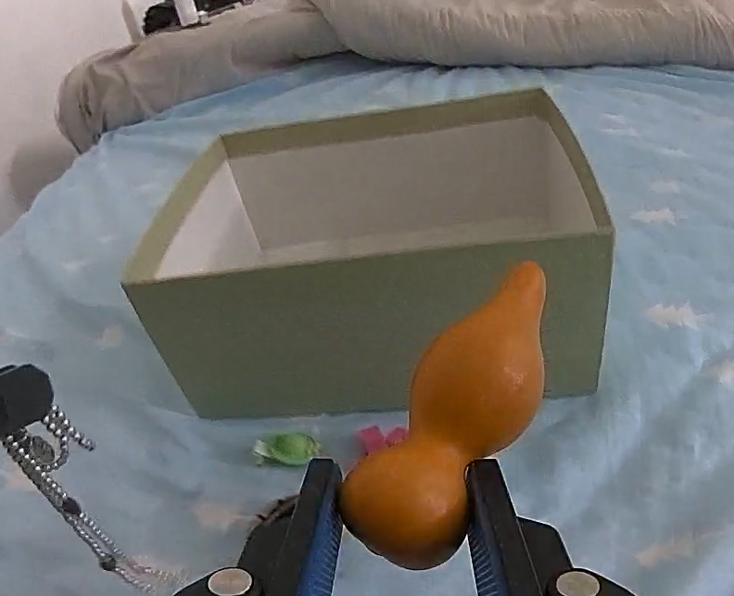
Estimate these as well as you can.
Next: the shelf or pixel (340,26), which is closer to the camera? I can't find the shelf in this picture.
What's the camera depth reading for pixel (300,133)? Approximately 15.3 in.
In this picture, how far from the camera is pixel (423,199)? Approximately 16.3 in.
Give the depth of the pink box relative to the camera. I can't spot any pink box.
